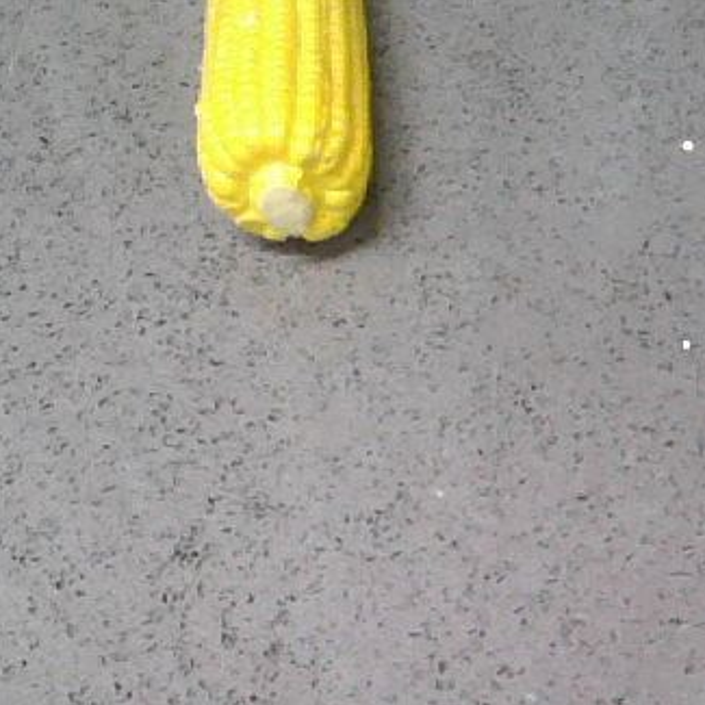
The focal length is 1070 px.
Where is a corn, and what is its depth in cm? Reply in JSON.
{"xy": [285, 61], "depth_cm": 30.1}
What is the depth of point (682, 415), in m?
0.299
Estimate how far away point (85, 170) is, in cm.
34.2
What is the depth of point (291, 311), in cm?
31.5
